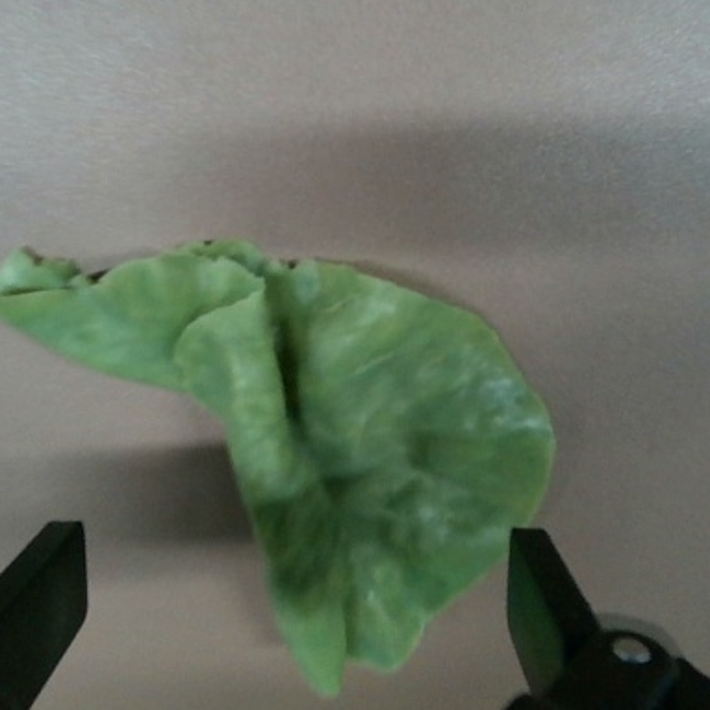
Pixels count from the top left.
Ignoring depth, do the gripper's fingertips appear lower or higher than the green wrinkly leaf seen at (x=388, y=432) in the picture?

Lower.

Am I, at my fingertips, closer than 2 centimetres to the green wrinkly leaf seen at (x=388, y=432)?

Nope.

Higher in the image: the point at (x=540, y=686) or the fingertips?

The fingertips.

